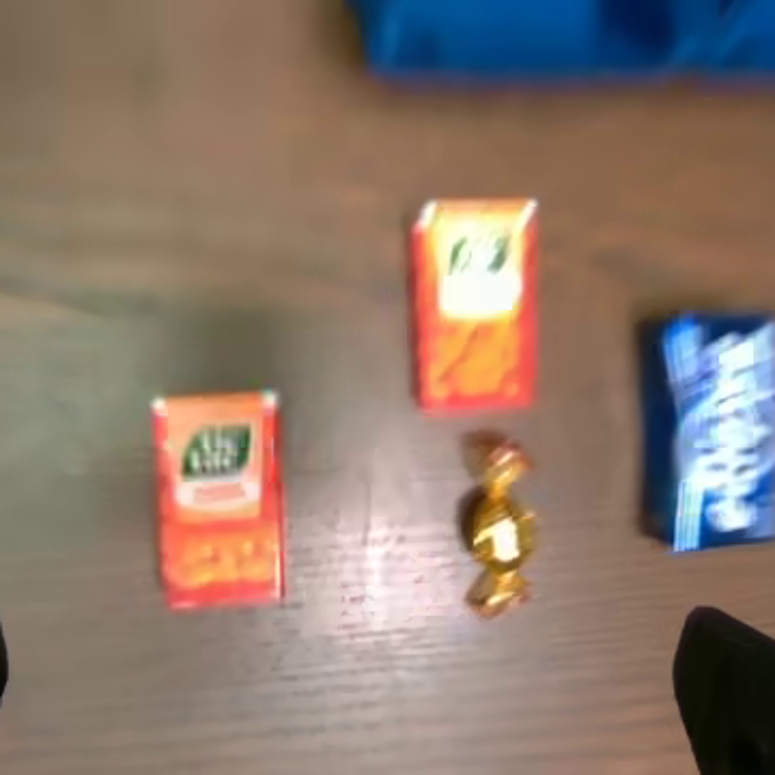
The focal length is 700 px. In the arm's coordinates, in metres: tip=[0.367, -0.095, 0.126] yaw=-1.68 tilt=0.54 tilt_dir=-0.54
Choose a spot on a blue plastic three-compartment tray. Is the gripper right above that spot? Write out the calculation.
Blue plastic three-compartment tray: at (453, 39)
Going straight down, the gripper lands at: (254, 512)
Offset right in the image ≈ 0.056 m
Offset up in the image ≈ 0.145 m
Image right, in the arm's axes = (cos(yaw), sin(yaw)) = (cos(-1.68), sin(-1.68)) = (-0.109, -0.994)
Image up, in the arm's axes = (-sin(yaw), cos(yaw)) = (0.994, -0.109)
Move = offset right * image right + offset up * image up = 0.056 * (-0.109, -0.994) + 0.145 * (0.994, -0.109) = (0.138, -0.071) m
Target = tip + move = (0.367, -0.095) + (0.138, -0.071) = (0.505, -0.166) m
Length of the move = sqrt(0.138^2 + (-0.071)^2) = 0.155 m
Lined up (within 0.02 m)? 0.155 >= 0.02, so no
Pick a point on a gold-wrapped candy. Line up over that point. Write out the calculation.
Gold-wrapped candy: at (500, 530)
Going straight down, the gripper lands at: (254, 512)
Offset right in the image ≈ 0.081 m
Offset up in the image ≈ -0.007 m
Image right, in the arm's axes = (cos(yaw), sin(yaw)) = (cos(-1.68), sin(-1.68)) = (-0.109, -0.994)
Image up, in the arm's axes = (-sin(yaw), cos(yaw)) = (0.994, -0.109)
Move = offset right * image right + offset up * image up = 0.081 * (-0.109, -0.994) + (-0.007) * (0.994, -0.109) = (-0.016, -0.080) m
Target = tip + move = (0.367, -0.095) + (-0.016, -0.080) = (0.351, -0.175) m
Length of the move = sqrt((-0.016)^2 + (-0.080)^2) = 0.082 m
Lined up to begin with (within 0.02 m)? 0.082 >= 0.02, so no
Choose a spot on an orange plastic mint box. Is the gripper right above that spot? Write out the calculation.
Orange plastic mint box: at (214, 429)
Going straight down, the gripper lands at: (254, 512)
Offset right in the image ≈ -0.013 m
Offset up in the image ≈ 0.026 m
Image right, in the arm's axes = (cos(yaw), sin(yaw)) = (cos(-1.68), sin(-1.68)) = (-0.109, -0.994)
Image up, in the arm's axes = (-sin(yaw), cos(yaw)) = (0.994, -0.109)
Move = offset right * image right + offset up * image up = -0.013 * (-0.109, -0.994) + 0.026 * (0.994, -0.109) = (0.027, 0.010) m
Target = tip + move = (0.367, -0.095) + (0.027, 0.010) = (0.394, -0.085) m
Length of the move = sqrt(0.027^2 + 0.010^2) = 0.029 m
Lined up (within 0.02 m)? 0.029 >= 0.02, so no
